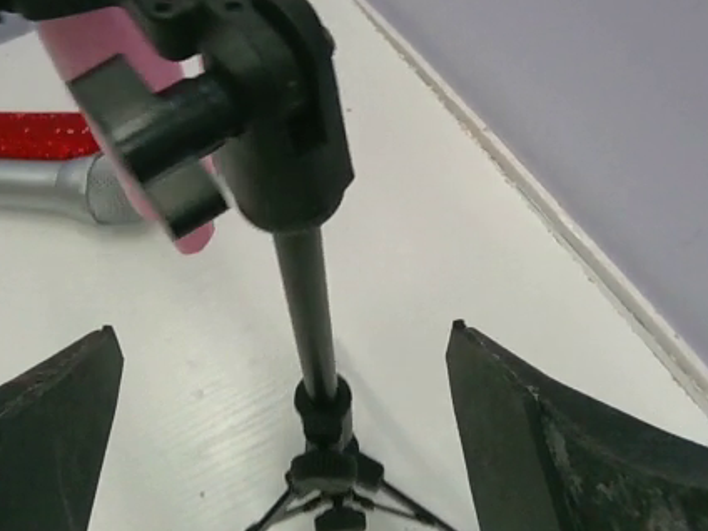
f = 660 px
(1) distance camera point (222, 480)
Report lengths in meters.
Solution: 0.366 m
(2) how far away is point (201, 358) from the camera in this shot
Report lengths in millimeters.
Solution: 403 mm
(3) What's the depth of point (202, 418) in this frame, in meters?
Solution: 0.384 m
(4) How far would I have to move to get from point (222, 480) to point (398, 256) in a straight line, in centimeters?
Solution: 17.9 cm
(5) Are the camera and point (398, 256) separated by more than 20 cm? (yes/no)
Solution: yes
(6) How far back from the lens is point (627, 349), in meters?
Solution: 0.404 m
